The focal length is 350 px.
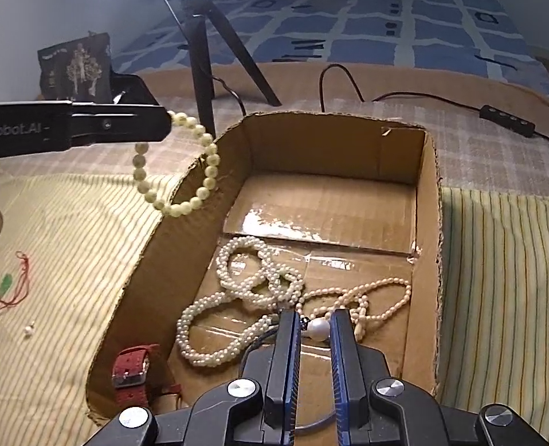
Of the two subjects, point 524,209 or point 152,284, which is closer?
point 152,284

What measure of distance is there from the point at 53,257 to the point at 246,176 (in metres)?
0.224

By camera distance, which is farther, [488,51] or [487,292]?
[488,51]

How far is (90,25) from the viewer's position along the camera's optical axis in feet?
2.346

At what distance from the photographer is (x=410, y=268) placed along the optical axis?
0.779ft

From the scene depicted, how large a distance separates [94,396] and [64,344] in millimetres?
122

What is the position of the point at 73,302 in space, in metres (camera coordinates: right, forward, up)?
(-0.185, 0.278, -0.071)

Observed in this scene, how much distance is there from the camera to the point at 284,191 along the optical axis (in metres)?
0.308

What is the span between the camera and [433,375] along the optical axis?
13.4cm

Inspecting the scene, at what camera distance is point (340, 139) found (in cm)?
28.5

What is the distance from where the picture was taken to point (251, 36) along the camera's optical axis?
0.646 m

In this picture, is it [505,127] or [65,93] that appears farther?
[65,93]

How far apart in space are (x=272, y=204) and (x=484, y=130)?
24.7 cm

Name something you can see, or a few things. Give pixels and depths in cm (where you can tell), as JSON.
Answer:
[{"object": "bracelet", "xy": [176, 186]}, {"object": "white pearl pendant", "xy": [320, 329]}, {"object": "striped cloth", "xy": [523, 284], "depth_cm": 20.7}, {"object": "pinkish strand", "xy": [380, 292]}, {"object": "loose pearl", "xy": [28, 331], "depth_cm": 26.6}, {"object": "red watch", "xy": [133, 367], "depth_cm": 16.4}]

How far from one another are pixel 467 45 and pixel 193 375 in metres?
0.670

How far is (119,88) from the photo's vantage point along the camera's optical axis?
396mm

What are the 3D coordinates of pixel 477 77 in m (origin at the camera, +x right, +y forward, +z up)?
(0.283, 0.411, 0.211)

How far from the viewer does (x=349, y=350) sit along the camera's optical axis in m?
0.091
